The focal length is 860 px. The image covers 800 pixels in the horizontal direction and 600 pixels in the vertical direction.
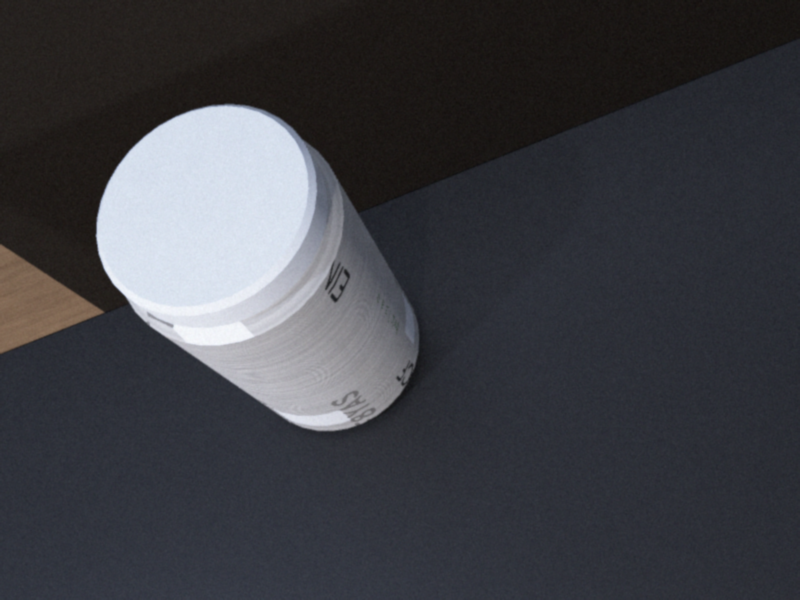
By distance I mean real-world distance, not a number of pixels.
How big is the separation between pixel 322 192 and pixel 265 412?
157mm

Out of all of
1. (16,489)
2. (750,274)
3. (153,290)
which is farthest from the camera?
(16,489)

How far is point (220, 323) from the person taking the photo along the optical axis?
0.26 meters

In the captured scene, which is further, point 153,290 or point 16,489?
point 16,489

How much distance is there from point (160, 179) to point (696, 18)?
78.7 centimetres

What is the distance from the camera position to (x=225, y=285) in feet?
0.82

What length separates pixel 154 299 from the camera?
25.5 centimetres

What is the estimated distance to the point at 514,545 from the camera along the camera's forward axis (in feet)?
1.14

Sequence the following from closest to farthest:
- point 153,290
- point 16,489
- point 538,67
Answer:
point 153,290 < point 16,489 < point 538,67

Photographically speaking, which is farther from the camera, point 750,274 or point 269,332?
point 750,274

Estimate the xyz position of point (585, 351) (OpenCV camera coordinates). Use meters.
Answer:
(0.079, 0.022, 0.370)

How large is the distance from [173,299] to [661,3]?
757 mm

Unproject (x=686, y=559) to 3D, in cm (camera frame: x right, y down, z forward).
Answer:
(11.0, 10.0, 33.2)

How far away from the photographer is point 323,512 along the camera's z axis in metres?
0.37

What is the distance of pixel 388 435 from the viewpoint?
0.38m

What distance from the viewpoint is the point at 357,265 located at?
0.950ft

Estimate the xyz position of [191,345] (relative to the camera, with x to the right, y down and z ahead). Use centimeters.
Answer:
(-6.6, 1.4, 27.3)

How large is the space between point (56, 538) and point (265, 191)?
0.741 feet

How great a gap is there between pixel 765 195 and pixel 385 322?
0.593 ft

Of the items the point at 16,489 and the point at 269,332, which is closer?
the point at 269,332

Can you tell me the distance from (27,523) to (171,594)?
82mm

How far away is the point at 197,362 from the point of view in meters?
0.41

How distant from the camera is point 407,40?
0.80 metres
